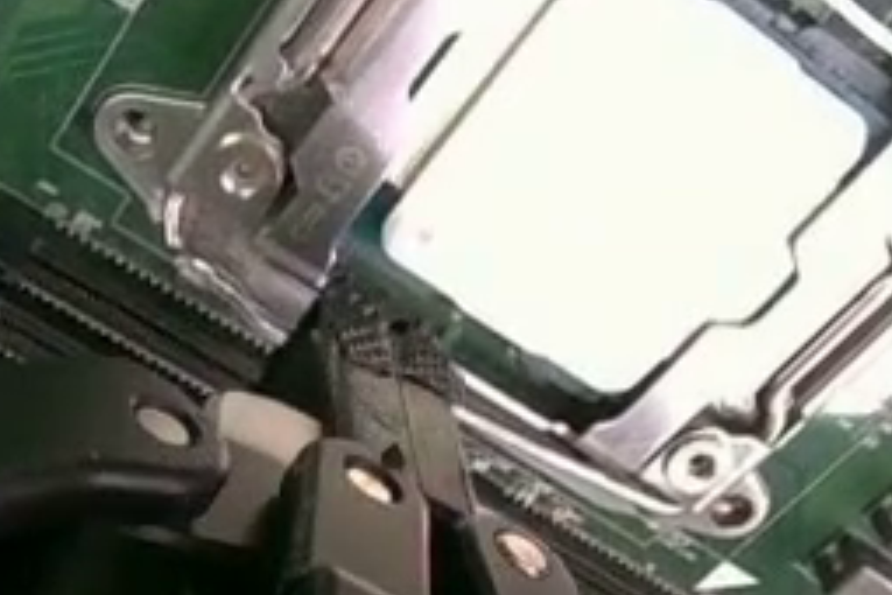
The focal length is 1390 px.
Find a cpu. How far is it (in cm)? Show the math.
Position in the image: (638, 155)
Endpoints: (516, 342), (749, 23)
Size in pixels = √((749 - 516)² + (342 - 23)²) = 395 px
True size ≈ 4.3 cm
Distance from the camera = focal length × true size / size in pixels = 1390 × 4.3 / 395 = 15.1 cm
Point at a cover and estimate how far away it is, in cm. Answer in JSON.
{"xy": [323, 64], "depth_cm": 15.0}
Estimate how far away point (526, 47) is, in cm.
14.5
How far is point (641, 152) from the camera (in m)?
0.15
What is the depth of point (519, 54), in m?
0.15
